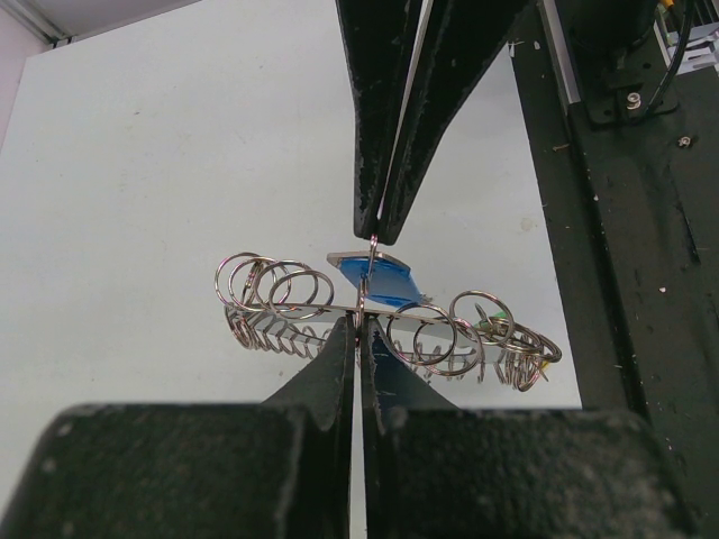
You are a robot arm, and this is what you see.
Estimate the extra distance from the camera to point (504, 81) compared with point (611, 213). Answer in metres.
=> about 0.073 m
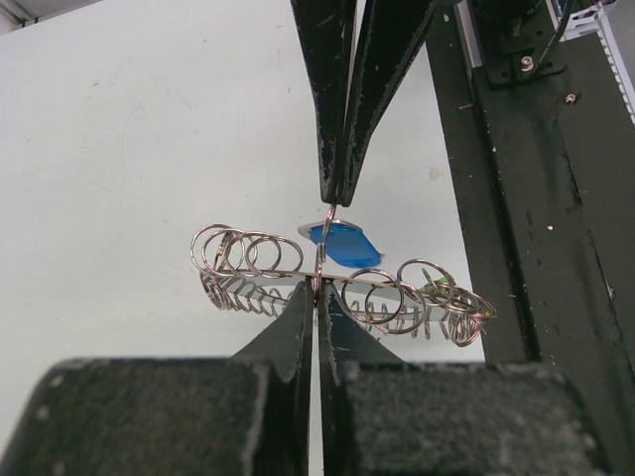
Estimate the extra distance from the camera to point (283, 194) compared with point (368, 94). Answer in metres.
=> about 0.307 m
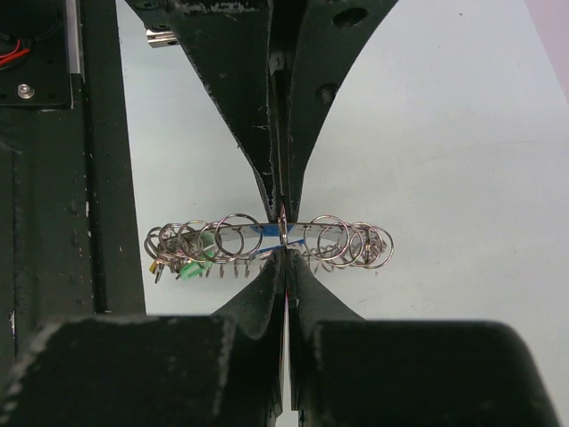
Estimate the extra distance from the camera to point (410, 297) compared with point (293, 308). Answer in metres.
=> about 0.313 m
